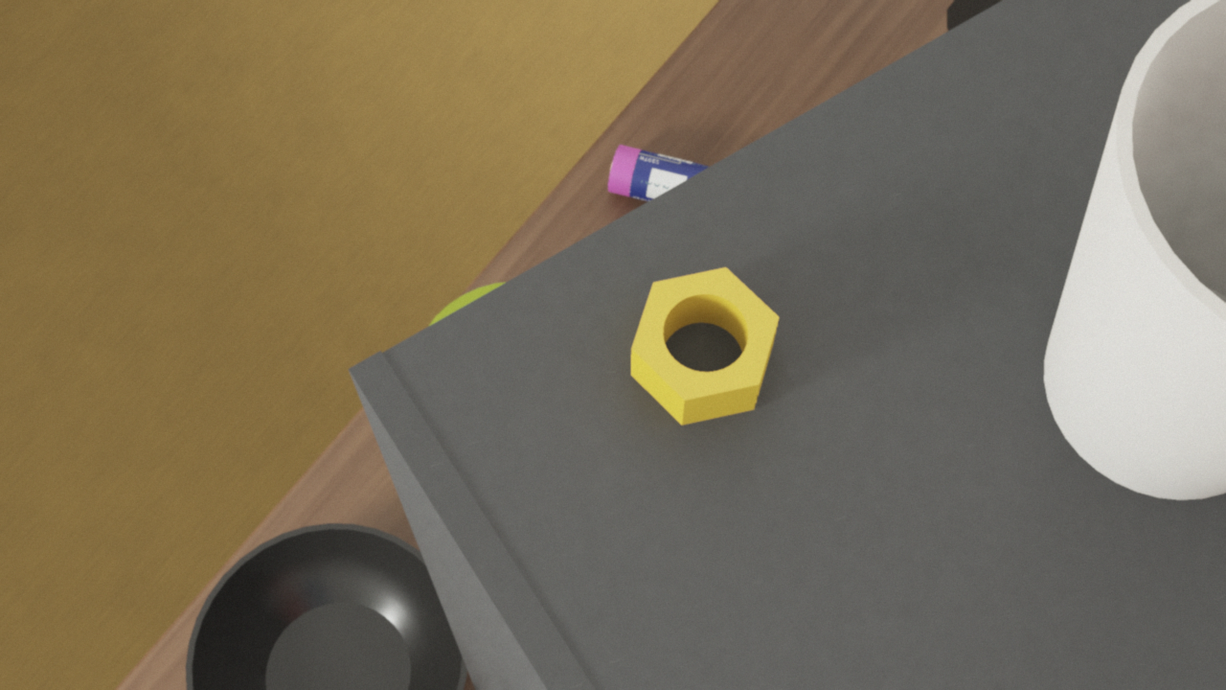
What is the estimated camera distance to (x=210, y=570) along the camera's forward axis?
5.381 ft

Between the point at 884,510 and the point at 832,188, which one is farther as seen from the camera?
the point at 832,188

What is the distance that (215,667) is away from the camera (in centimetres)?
76.5

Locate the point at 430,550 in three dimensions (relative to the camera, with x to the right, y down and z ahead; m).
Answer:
(-0.057, 0.064, 0.504)

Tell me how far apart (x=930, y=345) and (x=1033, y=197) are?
0.172 ft

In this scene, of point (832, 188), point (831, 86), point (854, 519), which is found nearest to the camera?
point (854, 519)

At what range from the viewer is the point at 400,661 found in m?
0.784

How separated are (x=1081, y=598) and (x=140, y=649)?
4.505 ft

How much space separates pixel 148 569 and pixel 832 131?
134.3 centimetres

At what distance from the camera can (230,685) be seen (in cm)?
76.8

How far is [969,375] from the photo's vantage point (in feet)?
1.344

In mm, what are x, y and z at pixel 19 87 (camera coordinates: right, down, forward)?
(-681, -295, 1867)

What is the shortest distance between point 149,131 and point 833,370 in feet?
5.138

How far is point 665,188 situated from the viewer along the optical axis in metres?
0.866

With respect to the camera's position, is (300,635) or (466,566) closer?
(466,566)

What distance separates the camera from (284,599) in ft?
2.590

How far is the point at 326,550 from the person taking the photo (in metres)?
0.786
